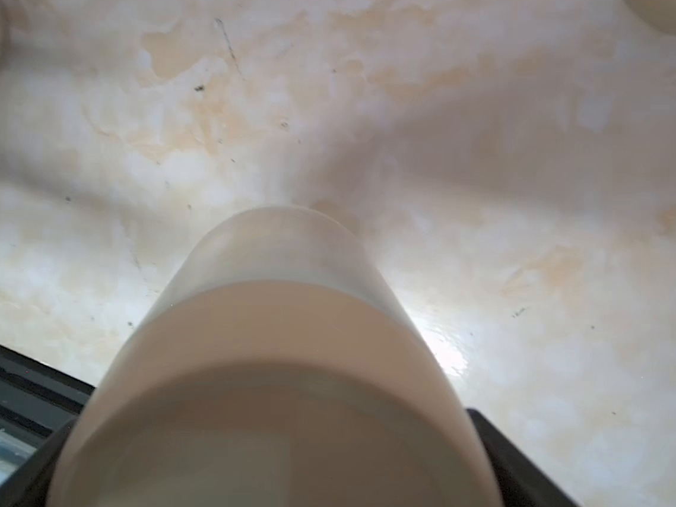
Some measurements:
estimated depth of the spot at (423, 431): 2.6 in
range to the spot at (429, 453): 2.7 in
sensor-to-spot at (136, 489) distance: 2.6 in
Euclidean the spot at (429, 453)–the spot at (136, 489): 1.9 in
